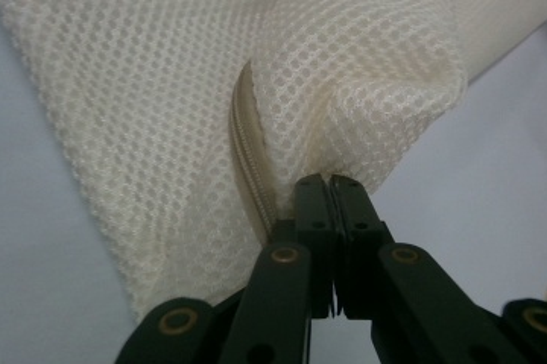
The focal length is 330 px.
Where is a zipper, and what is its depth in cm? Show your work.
Position in the image: (246, 132)
Edge pixels: (232, 156), (265, 150)
Span in pixels = sqrt((265 - 232)**2 + (156 - 150)**2) = 34 px
Actual span ~ 1.1 cm
Distance = focal length * actual span / span in pixels = 330 * 1.1 / 34 = 10.7 cm
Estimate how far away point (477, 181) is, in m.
0.210
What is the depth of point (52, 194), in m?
0.110
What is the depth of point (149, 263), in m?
0.095
